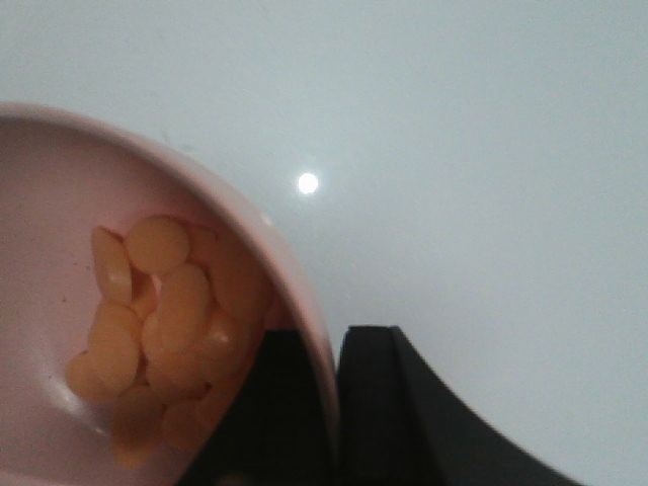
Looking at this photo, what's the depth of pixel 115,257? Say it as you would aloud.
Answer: One hundred fifty-six millimetres
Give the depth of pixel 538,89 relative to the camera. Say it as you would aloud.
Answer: Three hundred fifty-five millimetres
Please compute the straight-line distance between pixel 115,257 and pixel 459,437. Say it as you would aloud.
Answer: One hundred nineteen millimetres
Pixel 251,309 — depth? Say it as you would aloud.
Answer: One hundred forty-eight millimetres
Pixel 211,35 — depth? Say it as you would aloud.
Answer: Four hundred three millimetres
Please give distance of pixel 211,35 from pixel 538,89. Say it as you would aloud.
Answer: Two hundred fifty-three millimetres
